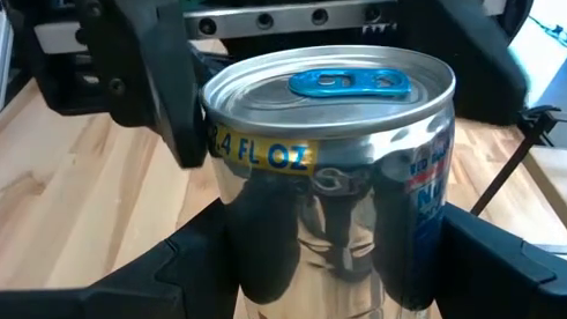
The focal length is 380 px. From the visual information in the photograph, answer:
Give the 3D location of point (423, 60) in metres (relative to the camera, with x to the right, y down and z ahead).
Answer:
(0.031, -0.022, 0.080)

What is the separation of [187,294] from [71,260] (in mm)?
330

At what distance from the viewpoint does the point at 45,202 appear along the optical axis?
378 millimetres

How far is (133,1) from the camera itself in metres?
0.100

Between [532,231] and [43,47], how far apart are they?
49.8 centimetres

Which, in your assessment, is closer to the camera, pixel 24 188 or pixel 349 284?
pixel 349 284

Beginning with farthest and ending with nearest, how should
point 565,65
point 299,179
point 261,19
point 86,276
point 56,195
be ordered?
point 565,65, point 56,195, point 86,276, point 261,19, point 299,179

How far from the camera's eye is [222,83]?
77 millimetres

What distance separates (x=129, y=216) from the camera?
1.245 feet

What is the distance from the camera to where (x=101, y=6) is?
0.359ft

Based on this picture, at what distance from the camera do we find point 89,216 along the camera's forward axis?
0.374 meters

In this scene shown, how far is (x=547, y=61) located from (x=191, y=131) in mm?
3668

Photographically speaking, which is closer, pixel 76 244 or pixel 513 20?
pixel 513 20

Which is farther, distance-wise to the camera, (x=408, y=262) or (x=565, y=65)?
(x=565, y=65)

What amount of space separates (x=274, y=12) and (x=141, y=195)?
31.8 cm

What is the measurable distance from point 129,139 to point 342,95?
435mm

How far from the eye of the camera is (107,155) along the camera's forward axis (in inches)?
17.15

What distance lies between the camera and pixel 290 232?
0.225 ft

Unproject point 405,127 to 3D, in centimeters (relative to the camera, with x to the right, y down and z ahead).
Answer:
(2.0, -0.5, 6.0)

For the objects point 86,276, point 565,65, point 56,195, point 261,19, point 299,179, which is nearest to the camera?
point 299,179

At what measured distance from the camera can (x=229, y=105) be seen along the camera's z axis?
70 millimetres

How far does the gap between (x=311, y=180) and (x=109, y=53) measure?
0.088 meters

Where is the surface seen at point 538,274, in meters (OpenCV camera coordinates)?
(0.043, 0.019, 0.060)
